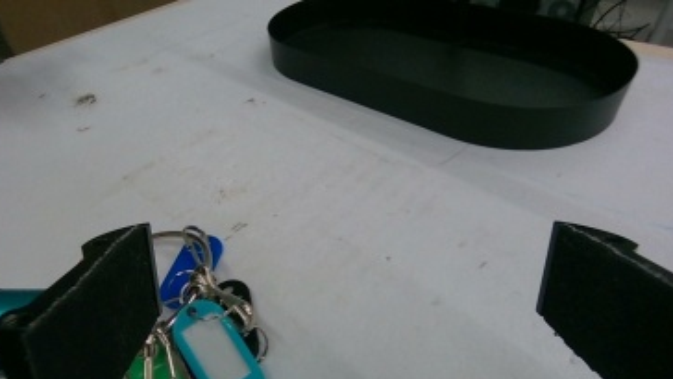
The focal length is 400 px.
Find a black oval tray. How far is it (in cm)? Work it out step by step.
Position in the image: (505, 78)
Edges: (270, 40), (622, 99)
Span in the image = sqrt((622 - 270)^2 + (99 - 40)^2) = 357 px
Real span ≈ 25.7 cm
Depth = focal length * real span / span in the image = 400 * 25.7 / 357 = 28.8 cm
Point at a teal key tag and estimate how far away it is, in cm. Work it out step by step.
Position in the image: (222, 363)
Edges: (194, 374), (243, 344)
Span in the image = sqrt((243 - 194)^2 + (374 - 344)^2) = 57 px
Real span ≈ 2.1 cm
Depth = focal length * real span / span in the image = 400 * 2.1 / 57 = 14.7 cm
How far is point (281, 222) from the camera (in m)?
0.223
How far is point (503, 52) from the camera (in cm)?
34.5
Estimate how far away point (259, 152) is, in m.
0.274
